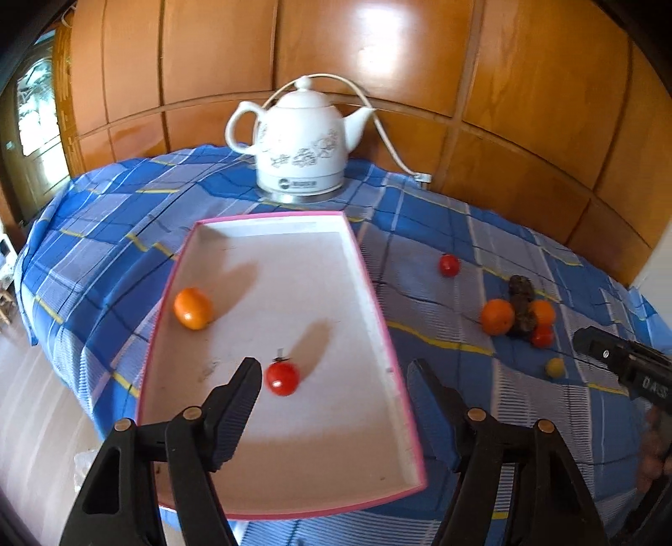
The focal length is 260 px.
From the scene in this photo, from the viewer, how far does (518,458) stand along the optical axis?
2.12 inches

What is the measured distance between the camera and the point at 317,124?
306 mm

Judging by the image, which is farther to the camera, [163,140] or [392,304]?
[163,140]

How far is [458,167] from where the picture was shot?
0.449 m

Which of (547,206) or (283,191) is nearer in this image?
(283,191)

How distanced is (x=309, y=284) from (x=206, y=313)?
10.7 centimetres

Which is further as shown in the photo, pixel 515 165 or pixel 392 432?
pixel 515 165

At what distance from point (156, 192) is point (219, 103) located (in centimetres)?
28.9

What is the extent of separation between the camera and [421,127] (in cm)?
41.6

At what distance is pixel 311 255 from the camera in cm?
29.3

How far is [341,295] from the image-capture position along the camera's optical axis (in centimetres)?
25.6

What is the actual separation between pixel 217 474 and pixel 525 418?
10.48 inches

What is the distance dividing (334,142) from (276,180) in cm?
10.4

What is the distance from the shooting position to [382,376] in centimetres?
19.5

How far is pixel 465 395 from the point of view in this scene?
192 mm

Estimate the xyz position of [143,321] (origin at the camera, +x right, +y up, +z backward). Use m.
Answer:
(-0.197, -0.029, -0.212)

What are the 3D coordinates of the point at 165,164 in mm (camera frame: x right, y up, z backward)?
(-446, 341, -513)
